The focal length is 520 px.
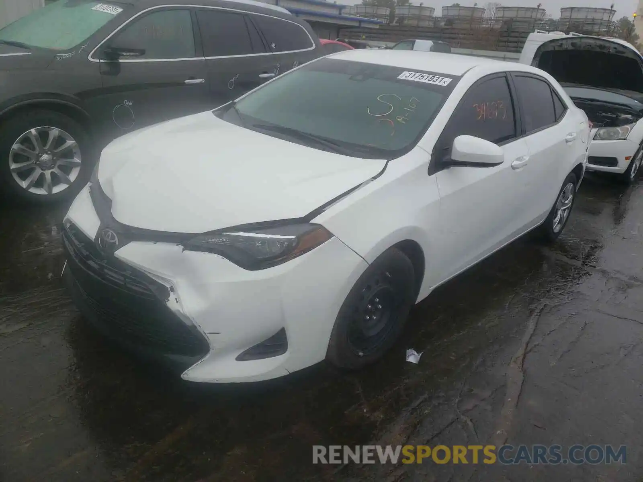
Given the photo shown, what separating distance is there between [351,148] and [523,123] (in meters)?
1.66

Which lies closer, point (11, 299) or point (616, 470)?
point (616, 470)

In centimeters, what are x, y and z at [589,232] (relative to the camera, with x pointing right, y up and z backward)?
(283, 9, -553)

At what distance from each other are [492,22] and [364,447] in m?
45.2

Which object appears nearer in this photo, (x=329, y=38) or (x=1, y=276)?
(x=1, y=276)

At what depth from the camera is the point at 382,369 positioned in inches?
118

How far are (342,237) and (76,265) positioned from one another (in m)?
1.31

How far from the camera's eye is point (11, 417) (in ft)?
7.75

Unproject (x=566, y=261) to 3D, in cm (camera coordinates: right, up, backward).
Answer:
(223, -18, -476)

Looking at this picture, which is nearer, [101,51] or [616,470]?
[616,470]

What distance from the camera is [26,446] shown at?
2.23 metres

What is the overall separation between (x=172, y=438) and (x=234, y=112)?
2248 mm

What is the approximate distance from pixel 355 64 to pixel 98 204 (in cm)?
209

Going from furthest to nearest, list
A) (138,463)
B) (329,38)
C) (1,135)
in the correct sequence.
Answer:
(329,38), (1,135), (138,463)

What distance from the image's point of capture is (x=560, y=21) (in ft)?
150

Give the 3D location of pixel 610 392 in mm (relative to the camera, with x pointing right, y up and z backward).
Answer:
(1658, -868, -3006)

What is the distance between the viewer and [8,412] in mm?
2391

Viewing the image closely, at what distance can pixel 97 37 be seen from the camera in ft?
14.8

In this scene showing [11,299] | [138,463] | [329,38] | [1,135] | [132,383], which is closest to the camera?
[138,463]

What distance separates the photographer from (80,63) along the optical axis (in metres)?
4.37

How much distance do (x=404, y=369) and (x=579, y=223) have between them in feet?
12.4

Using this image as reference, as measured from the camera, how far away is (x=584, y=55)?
775 cm

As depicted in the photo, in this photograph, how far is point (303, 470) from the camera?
7.50 feet
